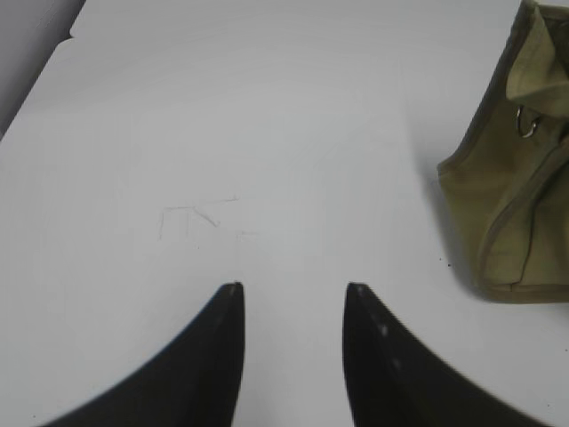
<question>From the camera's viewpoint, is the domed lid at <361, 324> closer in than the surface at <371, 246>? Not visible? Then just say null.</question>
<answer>null</answer>
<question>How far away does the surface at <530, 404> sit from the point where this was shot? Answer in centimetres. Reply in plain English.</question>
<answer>The picture puts the surface at <530, 404> at a depth of 22.7cm.</answer>
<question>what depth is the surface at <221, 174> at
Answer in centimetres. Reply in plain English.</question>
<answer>In camera coordinates, the surface at <221, 174> has a depth of 33.5cm.</answer>
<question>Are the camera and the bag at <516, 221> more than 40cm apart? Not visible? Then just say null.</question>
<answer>no</answer>
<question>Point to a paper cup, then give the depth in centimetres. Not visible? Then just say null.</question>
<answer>null</answer>
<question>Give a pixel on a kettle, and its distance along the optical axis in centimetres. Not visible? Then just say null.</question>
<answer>null</answer>
